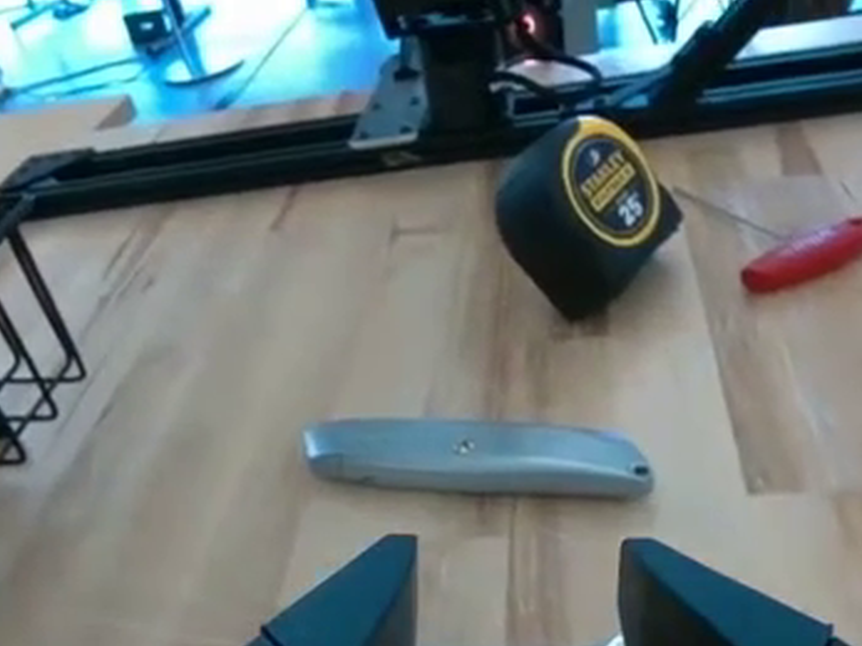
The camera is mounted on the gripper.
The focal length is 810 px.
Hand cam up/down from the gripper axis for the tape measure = up
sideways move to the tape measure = right: 2.2 in
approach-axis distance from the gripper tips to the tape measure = 11.5 in
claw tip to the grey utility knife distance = 8.5 in
